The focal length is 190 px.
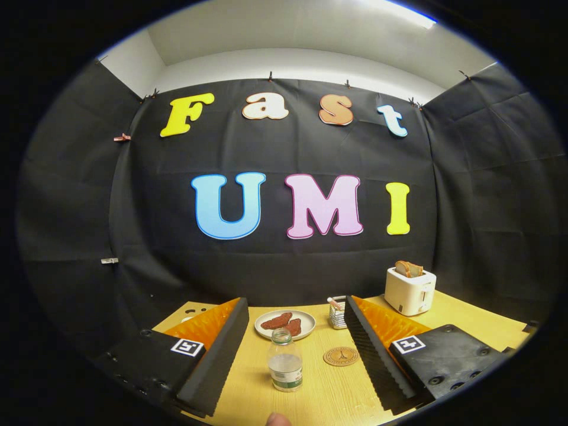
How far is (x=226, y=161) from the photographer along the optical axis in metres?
0.792

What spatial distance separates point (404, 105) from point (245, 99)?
1.136m

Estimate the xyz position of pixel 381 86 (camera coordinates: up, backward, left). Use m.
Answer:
(1.166, -1.055, -0.732)

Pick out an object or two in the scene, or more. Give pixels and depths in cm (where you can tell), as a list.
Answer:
- clear bottle [284,360]
- wooden table [465,319]
- white toaster [410,290]: 47.8 cm
- plate [262,324]: 54.6 cm
- small wire holder [337,313]
- round coaster [341,355]: 33.8 cm

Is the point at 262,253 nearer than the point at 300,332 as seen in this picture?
No

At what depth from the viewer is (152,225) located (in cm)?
72.7

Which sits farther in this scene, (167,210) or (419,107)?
(419,107)

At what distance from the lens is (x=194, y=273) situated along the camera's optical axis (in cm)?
72.5

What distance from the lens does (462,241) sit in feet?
2.458

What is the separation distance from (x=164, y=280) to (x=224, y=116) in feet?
3.067

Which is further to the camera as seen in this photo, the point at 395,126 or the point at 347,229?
the point at 395,126

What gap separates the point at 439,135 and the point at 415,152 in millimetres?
327

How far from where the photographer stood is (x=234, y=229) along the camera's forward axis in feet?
2.474

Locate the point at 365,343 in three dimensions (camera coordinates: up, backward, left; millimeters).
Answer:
(-85, -78, -45)

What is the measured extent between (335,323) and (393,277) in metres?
0.289

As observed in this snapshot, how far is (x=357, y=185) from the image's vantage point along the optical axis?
0.848 meters

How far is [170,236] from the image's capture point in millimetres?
730

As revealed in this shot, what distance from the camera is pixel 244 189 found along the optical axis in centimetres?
78.0
